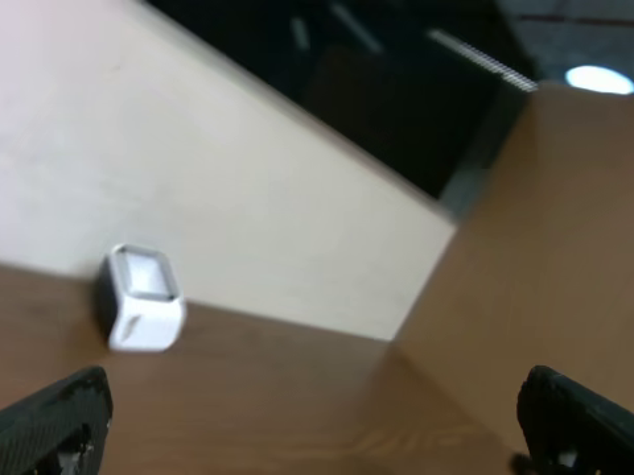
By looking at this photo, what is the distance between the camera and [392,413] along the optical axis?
0.755m

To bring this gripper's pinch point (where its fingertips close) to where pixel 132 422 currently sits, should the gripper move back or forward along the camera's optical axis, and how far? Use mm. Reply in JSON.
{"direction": "forward", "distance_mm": 320}

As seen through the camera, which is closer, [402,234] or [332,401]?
[332,401]

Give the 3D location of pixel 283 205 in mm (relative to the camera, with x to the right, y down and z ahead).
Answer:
(-60, -57, 763)

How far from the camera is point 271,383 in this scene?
0.628 m

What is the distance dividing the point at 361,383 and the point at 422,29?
69.9 cm

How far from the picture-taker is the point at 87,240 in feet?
1.939

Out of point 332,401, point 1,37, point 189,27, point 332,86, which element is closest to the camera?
point 1,37

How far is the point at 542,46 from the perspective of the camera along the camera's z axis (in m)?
1.054

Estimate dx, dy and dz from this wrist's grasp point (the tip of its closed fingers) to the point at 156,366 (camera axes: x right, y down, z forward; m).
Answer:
(-0.194, 0.123, 0.424)

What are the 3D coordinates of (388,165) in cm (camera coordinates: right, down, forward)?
(15.4, -15.4, 92.1)

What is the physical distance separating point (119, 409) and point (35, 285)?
0.223 meters

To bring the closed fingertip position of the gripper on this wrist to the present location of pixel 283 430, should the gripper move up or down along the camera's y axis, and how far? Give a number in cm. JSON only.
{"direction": "down", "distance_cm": 20.8}

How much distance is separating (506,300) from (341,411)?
50.6 centimetres

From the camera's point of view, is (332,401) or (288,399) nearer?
(288,399)

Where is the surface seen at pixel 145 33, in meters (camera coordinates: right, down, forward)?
(-0.213, -0.254, 0.528)

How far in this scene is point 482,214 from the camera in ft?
3.456

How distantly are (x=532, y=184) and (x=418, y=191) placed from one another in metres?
0.259

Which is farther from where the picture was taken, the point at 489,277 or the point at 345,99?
the point at 489,277

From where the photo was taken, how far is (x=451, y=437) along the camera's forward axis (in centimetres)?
79.2

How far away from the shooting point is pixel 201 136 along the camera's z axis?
0.623m

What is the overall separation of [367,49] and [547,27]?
55.7 centimetres

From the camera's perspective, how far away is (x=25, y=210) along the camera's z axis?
0.531 meters

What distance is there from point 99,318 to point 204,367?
14.7 cm

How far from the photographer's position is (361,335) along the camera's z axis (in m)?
1.077

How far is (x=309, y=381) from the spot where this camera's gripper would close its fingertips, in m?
0.635

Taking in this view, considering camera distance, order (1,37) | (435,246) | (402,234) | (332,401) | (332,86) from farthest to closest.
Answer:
(435,246), (402,234), (332,86), (332,401), (1,37)
